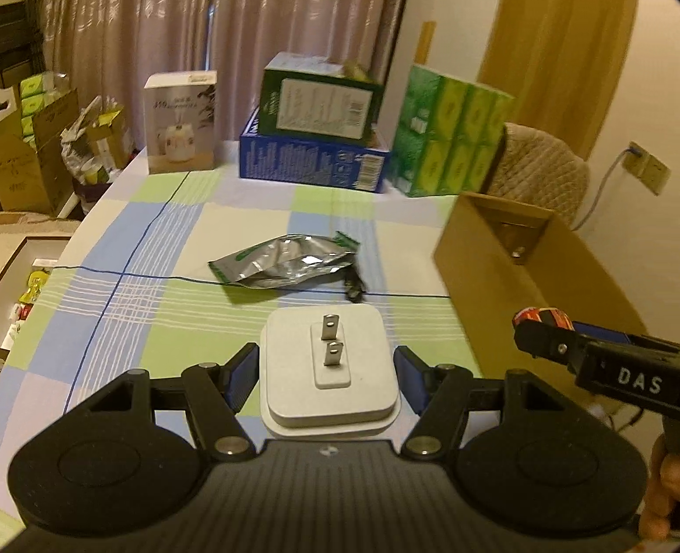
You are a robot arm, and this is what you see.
I'd like the distance from the camera to the spot at pixel column 191, row 479. Answer: About 1.9in.
Say how much deeper the spot at pixel column 85, row 189 sits than the spot at pixel column 551, row 56. Answer: 11.2in, approximately.
Determine the distance from the spot at pixel column 434, row 96 to the spot at pixel column 376, row 397. Answer: Close to 22.3in.
How far apart are the spot at pixel column 165, row 306 and the spot at pixel column 191, row 479 in real space, point to point? Answer: About 14.0in, straight-line.
Quick check: how far is the spot at pixel column 185, row 213 from the spot at pixel column 551, row 56? Answer: Close to 37.1in.
Please tell me the depth of the spot at pixel column 434, row 96 as seen from the camera. Answer: The camera is 20.3in from the spot at pixel column 434, row 96.
